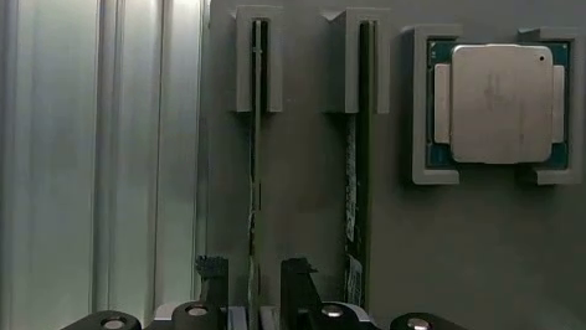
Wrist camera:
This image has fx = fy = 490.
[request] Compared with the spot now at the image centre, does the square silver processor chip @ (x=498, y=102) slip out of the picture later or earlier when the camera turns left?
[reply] earlier
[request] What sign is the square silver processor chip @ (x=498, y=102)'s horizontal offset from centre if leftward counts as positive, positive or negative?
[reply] negative
